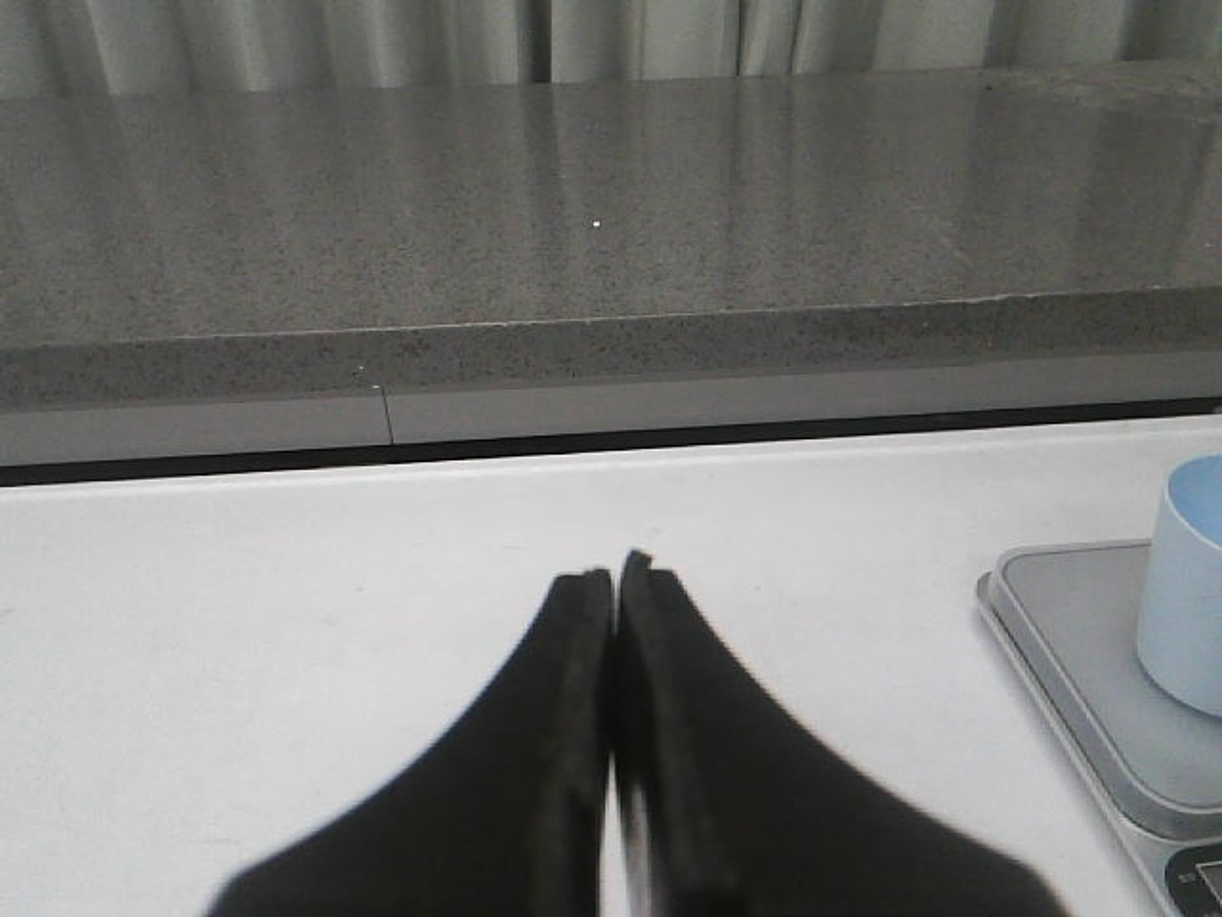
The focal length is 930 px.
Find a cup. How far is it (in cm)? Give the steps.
Pixel: (1180, 602)
Endpoints: (1179, 467), (1179, 698)
Apparent size = 698 - 467 = 231 px
Physical size: about 9.2 cm
Distance = focal length * physical size / apparent size = 930 * 9.2 / 231 = 37.0 cm
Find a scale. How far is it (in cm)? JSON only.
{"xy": [1058, 606], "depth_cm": 42.2}
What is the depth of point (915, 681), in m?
0.44
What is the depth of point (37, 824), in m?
0.38
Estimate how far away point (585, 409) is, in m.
0.59
